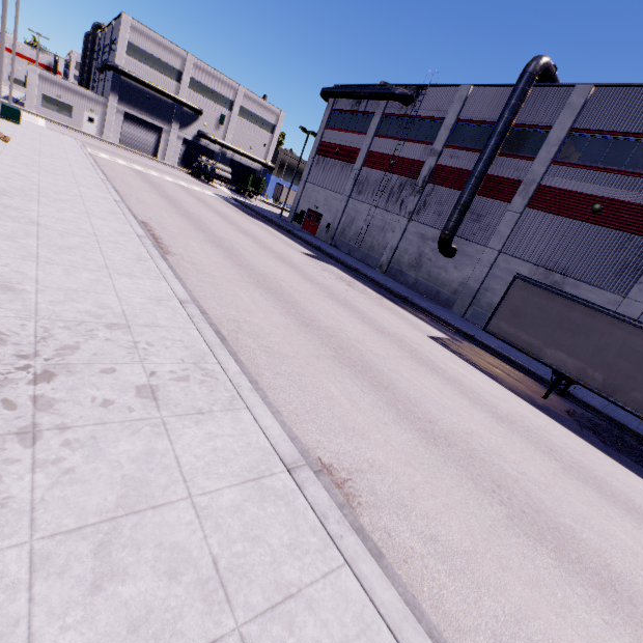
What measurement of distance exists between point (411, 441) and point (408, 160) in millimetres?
27238

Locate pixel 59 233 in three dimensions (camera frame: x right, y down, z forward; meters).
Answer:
(-6.77, -2.26, 8.67)

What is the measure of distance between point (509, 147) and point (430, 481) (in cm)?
2431

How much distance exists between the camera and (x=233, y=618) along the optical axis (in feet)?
8.75

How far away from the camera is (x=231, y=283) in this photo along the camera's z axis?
11.2 m

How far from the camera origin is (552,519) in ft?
19.7

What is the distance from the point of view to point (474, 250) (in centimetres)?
2318

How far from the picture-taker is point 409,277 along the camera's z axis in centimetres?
2696

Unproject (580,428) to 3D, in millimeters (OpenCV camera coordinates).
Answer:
(9025, 3751, 11457)

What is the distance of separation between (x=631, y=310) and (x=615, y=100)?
1165cm

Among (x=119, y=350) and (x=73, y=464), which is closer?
(x=73, y=464)

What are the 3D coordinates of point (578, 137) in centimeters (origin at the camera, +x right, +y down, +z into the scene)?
(1502, -1075, 1934)

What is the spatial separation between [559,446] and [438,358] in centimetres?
456

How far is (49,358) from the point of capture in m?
4.51

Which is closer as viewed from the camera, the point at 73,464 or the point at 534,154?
the point at 73,464

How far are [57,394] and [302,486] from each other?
3167 mm

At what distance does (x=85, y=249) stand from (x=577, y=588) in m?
11.7

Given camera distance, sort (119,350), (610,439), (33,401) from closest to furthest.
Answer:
(33,401), (119,350), (610,439)

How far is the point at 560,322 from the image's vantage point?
1288cm

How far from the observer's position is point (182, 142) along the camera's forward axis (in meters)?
51.9

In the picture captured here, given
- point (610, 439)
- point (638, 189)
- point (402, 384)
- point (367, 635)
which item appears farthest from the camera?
point (638, 189)

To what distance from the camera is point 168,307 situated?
7234 millimetres

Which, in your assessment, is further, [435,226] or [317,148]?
[317,148]
